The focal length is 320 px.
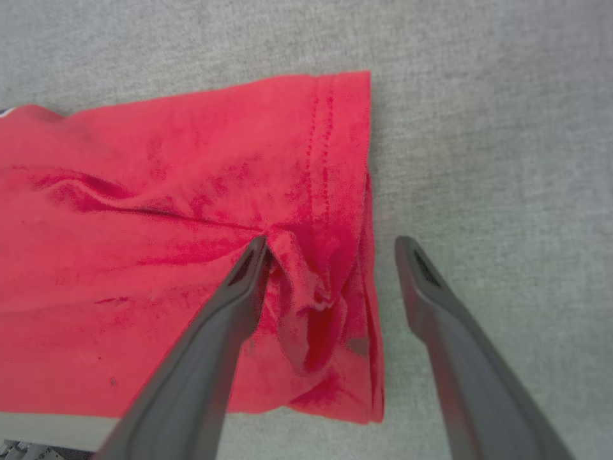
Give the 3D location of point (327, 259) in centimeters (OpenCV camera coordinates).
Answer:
(0.7, 1.0, 10.9)

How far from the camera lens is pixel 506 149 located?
102 millimetres

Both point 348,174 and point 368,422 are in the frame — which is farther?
point 368,422

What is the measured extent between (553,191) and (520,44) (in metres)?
0.052

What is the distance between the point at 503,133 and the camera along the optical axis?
0.102m

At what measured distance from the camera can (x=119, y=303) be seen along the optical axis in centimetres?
14.1

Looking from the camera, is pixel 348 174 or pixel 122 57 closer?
pixel 348 174

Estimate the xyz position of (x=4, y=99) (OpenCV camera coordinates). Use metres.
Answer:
(-0.140, -0.060, 0.146)

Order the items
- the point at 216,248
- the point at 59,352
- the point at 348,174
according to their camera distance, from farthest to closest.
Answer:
the point at 59,352 → the point at 216,248 → the point at 348,174

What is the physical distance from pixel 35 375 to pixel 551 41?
0.268m

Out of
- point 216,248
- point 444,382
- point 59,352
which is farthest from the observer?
point 59,352

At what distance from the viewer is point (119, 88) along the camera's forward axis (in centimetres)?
13.1

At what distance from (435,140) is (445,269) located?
4.7 cm

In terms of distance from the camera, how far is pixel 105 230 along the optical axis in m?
0.130

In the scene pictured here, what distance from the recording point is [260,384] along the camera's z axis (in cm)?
13.2

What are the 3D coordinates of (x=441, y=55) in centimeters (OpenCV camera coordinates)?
(4.7, -6.1, 10.4)

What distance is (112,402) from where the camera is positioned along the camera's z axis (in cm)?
15.1

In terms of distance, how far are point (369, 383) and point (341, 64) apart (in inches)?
4.81

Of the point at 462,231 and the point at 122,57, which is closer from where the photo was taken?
the point at 462,231

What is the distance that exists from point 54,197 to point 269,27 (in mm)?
110

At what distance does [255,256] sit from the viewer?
9.7 centimetres

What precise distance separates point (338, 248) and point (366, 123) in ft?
0.141

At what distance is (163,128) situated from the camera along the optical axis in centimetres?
12.2
